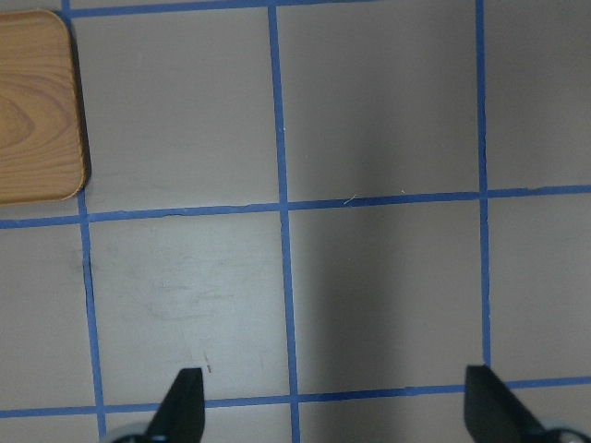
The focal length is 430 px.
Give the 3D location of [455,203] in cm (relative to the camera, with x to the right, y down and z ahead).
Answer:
(18.8, -2.1, 51.3)

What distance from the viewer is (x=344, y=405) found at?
20.85 inches

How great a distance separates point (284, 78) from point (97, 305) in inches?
13.98

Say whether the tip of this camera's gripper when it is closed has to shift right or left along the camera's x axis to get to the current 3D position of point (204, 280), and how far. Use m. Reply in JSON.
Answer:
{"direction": "left", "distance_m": 0.127}

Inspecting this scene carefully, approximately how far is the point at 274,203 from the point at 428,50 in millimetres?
255

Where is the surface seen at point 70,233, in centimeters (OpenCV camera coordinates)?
(-27.5, 1.5, 51.3)

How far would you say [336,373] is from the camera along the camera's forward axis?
1.728 feet

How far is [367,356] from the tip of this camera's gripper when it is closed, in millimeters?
388

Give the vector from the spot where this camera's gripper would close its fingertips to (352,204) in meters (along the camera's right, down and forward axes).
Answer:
(0.051, -0.078, 0.353)

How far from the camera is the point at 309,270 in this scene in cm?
51.8

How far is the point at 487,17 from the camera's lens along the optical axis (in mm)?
499

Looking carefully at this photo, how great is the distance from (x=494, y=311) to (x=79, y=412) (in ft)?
1.728

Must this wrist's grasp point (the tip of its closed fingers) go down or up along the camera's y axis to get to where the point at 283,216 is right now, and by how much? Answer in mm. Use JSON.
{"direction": "up", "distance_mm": 64}

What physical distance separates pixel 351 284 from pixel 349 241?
5.3cm

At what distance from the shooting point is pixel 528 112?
19.94 inches

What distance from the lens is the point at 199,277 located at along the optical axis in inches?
20.39

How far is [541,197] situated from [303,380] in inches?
14.39

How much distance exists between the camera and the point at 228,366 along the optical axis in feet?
1.723

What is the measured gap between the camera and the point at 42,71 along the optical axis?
1.631 feet

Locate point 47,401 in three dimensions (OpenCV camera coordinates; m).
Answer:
(-0.312, 0.225, 0.527)

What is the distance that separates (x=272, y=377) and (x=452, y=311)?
0.235 m

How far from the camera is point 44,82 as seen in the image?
0.498m
